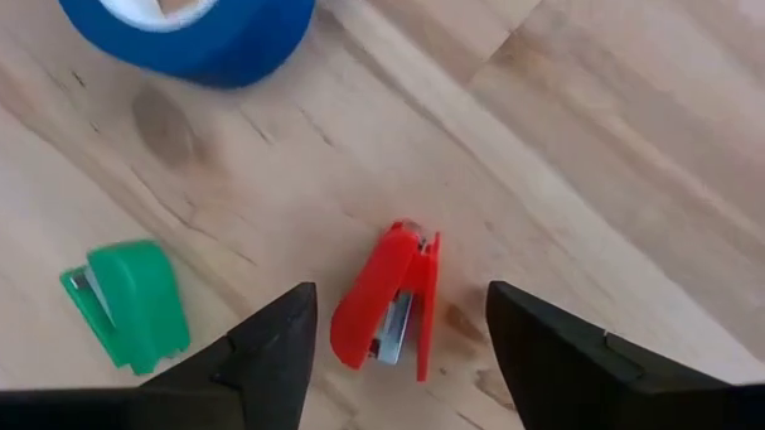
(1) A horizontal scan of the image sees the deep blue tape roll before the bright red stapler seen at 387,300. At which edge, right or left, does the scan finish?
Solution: right
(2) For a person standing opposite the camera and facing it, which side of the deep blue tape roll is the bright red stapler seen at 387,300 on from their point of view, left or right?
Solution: left
